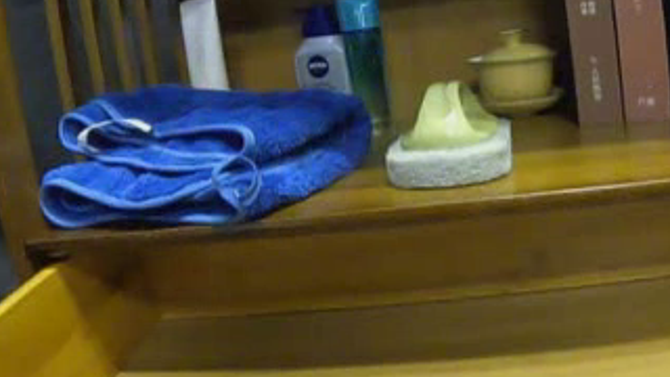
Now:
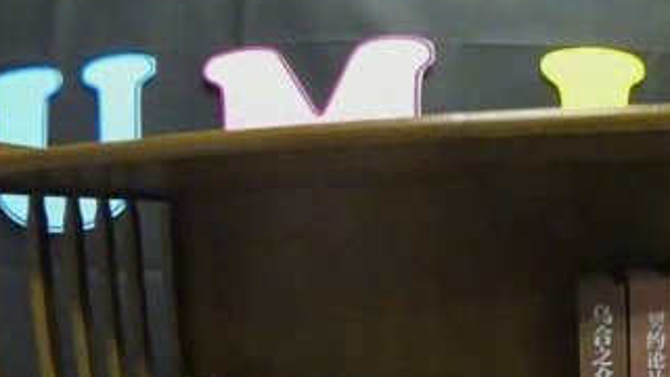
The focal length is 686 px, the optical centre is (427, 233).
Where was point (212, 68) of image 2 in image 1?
out of view
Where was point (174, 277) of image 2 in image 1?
out of view
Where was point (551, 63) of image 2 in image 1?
out of view
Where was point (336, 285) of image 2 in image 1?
out of view
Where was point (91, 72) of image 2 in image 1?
out of view
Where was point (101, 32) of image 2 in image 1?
out of view
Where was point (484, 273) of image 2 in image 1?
out of view
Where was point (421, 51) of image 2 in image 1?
out of view
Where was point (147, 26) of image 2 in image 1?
out of view
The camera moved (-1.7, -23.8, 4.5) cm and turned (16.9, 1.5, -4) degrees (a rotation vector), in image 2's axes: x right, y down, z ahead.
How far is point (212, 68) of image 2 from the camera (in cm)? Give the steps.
Match in image 1: out of view, so can't triangulate
Estimated depth: about 98.1 cm
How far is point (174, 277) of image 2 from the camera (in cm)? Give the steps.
Match in image 1: out of view, so can't triangulate
Estimated depth: about 63.7 cm
